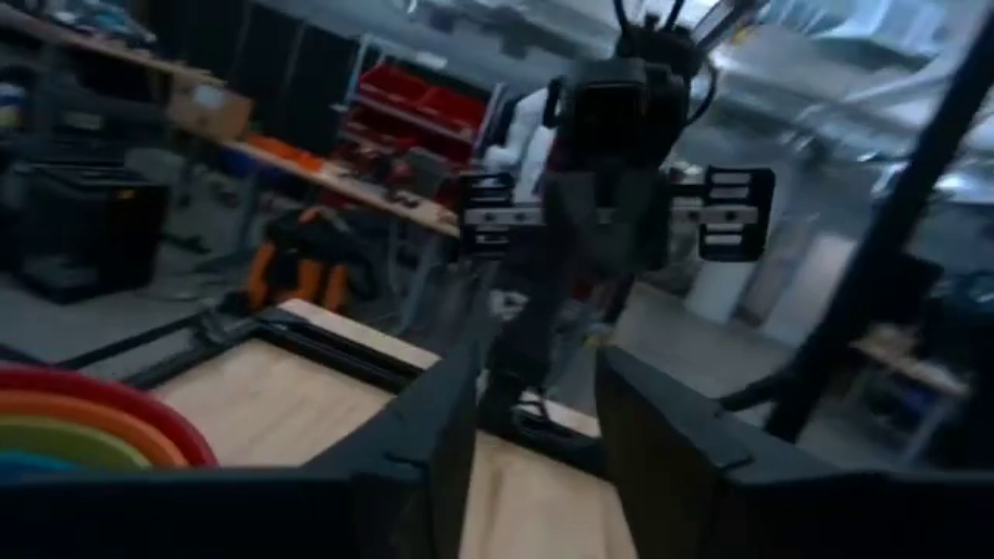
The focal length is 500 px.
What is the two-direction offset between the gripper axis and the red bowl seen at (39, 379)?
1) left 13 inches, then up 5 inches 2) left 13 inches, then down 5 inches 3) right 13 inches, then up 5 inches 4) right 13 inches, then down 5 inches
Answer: 2)
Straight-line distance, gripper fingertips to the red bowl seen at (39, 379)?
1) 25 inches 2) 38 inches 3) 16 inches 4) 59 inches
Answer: 3)
